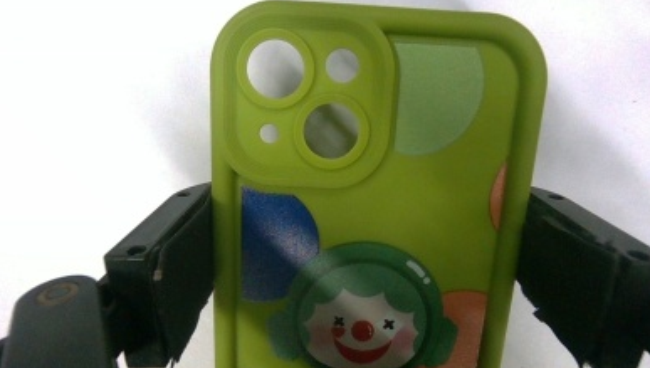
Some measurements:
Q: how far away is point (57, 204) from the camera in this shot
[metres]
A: Around 0.119 m.
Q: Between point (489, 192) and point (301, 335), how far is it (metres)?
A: About 0.054 m, straight-line.
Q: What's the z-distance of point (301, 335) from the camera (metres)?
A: Roughly 0.085 m.
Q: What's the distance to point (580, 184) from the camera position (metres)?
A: Approximately 0.119 m.
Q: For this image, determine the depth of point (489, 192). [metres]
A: It's about 0.079 m away.
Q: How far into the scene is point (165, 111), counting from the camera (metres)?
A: Roughly 0.117 m from the viewpoint.
